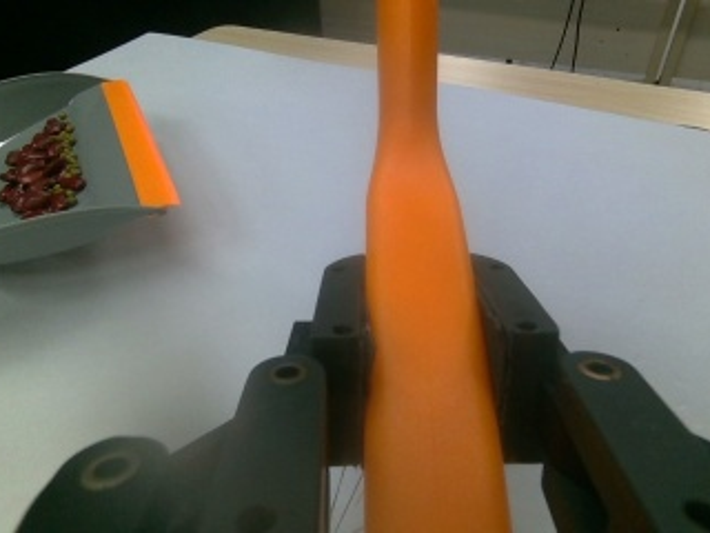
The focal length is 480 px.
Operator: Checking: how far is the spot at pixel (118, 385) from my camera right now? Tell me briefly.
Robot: 20.4 cm.
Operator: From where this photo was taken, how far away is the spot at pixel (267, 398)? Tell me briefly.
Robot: Estimated at 6.6 cm.
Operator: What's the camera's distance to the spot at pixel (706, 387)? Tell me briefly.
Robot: Depth: 17.2 cm.
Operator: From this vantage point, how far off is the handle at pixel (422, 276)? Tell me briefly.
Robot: Maybe 9.6 cm.
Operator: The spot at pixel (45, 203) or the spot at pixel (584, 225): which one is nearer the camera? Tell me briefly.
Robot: It looks like the spot at pixel (584, 225) is nearer.
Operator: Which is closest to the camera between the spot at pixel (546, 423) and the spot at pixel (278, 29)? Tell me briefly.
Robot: Closer: the spot at pixel (546, 423)
